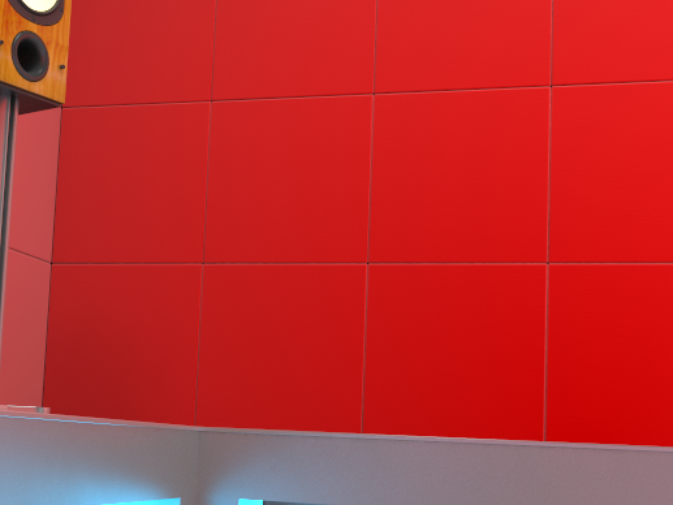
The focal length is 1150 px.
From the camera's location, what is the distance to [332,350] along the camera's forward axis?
331 cm

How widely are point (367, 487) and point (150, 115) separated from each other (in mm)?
1595

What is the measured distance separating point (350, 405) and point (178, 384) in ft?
1.71

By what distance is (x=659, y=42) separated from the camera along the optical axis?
10.7 feet

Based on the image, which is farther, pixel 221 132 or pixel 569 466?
pixel 221 132

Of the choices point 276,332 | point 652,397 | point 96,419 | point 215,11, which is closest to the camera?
point 96,419

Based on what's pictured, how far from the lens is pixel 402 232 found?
3324 millimetres

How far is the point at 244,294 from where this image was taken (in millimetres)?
3393

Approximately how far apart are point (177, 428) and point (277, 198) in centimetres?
118

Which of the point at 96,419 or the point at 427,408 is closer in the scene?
the point at 96,419

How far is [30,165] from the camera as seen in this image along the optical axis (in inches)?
135

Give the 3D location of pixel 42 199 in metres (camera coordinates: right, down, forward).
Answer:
(-0.90, -0.16, 3.49)

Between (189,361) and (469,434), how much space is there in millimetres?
845

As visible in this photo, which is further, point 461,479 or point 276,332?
point 276,332

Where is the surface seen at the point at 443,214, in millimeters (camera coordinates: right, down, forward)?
(299, -107, 3309)

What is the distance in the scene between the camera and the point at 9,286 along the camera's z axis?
3.28 meters

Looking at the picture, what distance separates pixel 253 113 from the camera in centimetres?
348

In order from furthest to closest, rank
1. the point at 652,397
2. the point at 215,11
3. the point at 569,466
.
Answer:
the point at 215,11 > the point at 652,397 > the point at 569,466

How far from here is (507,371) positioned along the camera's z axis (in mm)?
3194

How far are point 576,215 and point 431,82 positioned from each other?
56 centimetres

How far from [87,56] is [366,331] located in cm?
126

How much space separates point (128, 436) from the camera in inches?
83.7

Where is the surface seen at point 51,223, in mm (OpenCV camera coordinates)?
(-887, -92, 3548)
